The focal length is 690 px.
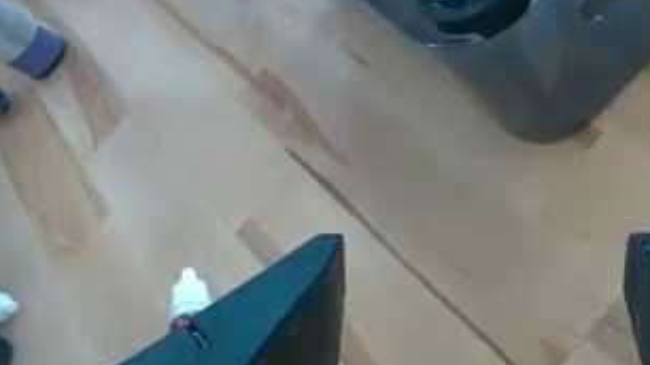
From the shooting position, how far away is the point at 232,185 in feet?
1.135

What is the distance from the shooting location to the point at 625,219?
0.753 ft

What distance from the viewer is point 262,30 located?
385 mm

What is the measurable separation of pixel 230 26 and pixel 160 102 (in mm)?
58

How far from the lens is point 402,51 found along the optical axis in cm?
32.1

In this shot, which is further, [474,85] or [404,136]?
[404,136]

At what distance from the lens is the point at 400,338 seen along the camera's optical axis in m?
0.261

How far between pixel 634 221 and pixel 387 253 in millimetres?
98

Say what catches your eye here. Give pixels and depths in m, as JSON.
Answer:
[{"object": "grey tub", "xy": [610, 9], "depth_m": 0.206}]

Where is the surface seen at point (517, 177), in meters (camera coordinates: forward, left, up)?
(0.261, -0.074, 0.002)

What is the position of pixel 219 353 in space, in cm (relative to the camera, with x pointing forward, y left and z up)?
(7.0, 1.0, -1.7)

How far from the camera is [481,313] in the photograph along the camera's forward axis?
0.809 ft

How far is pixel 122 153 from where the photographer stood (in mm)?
405

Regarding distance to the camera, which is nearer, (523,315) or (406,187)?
(523,315)

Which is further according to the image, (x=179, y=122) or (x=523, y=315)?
(x=179, y=122)

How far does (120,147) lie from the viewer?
41.0 centimetres

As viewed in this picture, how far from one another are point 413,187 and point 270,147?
0.086 metres

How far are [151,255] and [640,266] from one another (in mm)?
291
